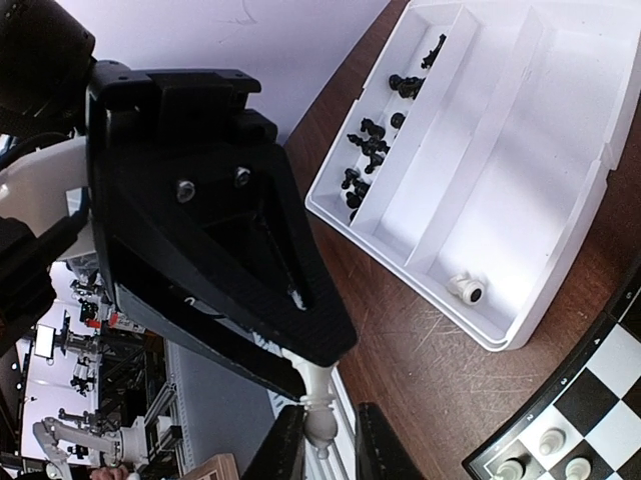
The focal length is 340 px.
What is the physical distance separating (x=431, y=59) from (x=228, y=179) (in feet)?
1.028

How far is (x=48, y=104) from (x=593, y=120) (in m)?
0.333

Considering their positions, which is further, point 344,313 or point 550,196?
point 550,196

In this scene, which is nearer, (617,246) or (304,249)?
(304,249)

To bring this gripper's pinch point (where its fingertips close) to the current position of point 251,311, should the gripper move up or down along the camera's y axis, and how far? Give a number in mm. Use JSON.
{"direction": "up", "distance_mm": 36}

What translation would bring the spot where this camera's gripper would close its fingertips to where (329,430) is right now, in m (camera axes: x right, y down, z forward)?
(-0.001, 0.000, -0.007)

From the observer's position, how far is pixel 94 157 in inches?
3.63

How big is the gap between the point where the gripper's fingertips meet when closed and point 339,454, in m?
0.260

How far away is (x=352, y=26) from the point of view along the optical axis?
0.473 meters

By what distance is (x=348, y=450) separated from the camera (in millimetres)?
288

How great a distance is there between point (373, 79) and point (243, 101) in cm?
27.8

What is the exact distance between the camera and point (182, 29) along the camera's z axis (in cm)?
41.4

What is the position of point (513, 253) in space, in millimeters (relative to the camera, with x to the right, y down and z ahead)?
(137, 12, 222)

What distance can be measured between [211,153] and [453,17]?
1.111ft

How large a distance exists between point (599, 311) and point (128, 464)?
3.455 ft

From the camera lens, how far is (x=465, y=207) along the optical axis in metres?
0.264

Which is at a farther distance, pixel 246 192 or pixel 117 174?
pixel 246 192

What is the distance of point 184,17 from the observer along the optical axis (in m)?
0.403

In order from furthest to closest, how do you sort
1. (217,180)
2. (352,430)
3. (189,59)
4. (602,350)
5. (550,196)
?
(189,59) > (352,430) > (550,196) > (602,350) > (217,180)

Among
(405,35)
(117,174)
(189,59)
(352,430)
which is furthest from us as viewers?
(189,59)

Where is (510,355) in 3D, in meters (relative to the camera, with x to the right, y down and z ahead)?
(0.130, 0.083, 0.206)

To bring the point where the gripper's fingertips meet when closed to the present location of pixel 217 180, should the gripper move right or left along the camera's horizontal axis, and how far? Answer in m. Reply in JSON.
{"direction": "left", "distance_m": 0.035}

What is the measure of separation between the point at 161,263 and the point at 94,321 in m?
3.800

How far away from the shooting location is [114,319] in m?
0.686

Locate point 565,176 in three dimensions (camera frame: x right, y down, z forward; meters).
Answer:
(0.173, -0.044, 0.200)

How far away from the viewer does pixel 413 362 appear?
0.268 meters

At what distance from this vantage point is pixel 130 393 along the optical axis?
2.701 meters
